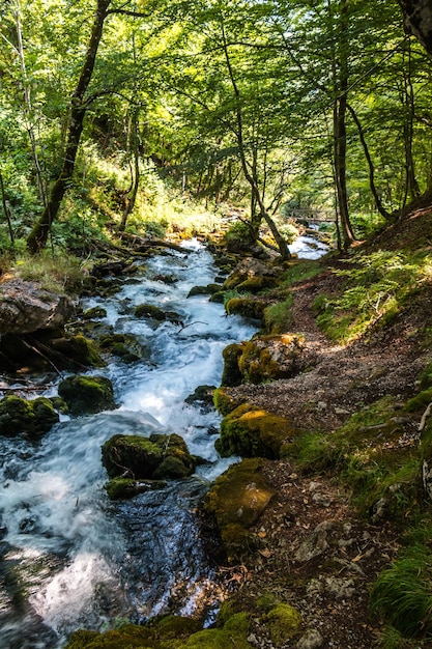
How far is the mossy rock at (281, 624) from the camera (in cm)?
224.2
